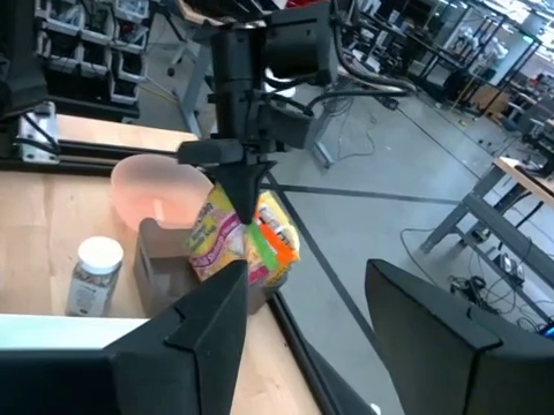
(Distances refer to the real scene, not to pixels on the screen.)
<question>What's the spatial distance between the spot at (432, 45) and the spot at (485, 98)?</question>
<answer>Around 1.243 m.</answer>
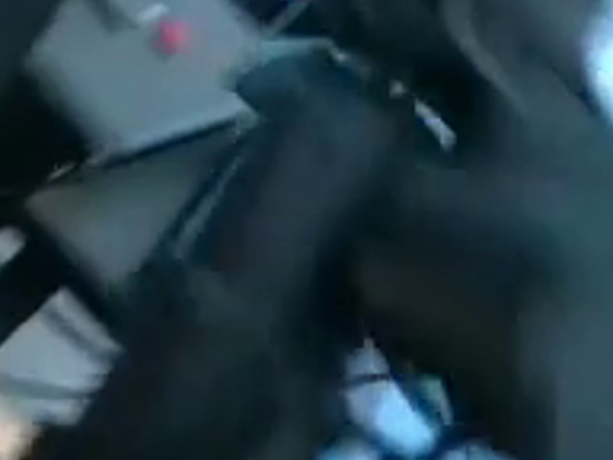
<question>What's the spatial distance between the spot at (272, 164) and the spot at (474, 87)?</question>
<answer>Around 0.047 m.</answer>
